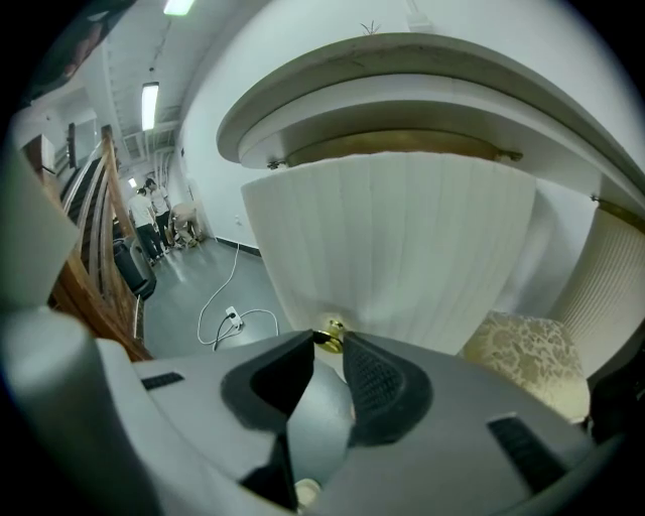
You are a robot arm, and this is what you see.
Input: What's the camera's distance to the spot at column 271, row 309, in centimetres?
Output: Around 91.5 centimetres
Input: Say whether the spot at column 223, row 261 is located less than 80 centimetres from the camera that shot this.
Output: No
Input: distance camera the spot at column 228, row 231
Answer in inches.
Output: Around 71.2 inches
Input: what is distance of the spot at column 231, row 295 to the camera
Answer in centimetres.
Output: Around 104.8 centimetres
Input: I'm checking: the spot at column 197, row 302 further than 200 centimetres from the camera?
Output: No
